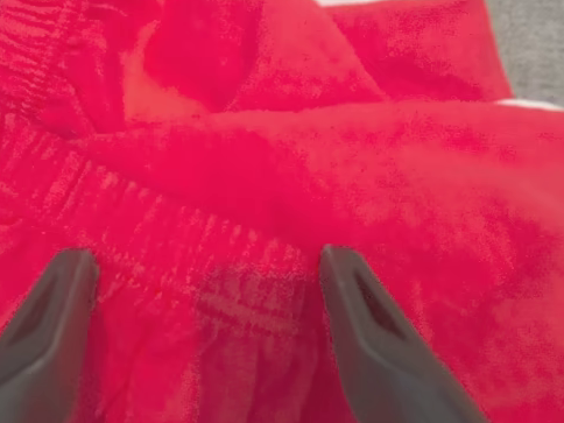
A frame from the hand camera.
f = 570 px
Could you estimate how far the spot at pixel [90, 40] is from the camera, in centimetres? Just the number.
12.5
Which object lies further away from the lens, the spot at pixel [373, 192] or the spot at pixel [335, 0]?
spot at pixel [335, 0]
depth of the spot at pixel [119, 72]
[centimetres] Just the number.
12.9
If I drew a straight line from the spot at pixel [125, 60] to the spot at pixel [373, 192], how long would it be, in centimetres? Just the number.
6.5
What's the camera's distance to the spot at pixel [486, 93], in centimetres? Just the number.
14.2
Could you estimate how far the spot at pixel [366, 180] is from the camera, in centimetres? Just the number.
11.6
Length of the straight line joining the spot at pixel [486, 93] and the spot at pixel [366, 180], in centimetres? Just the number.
4.7
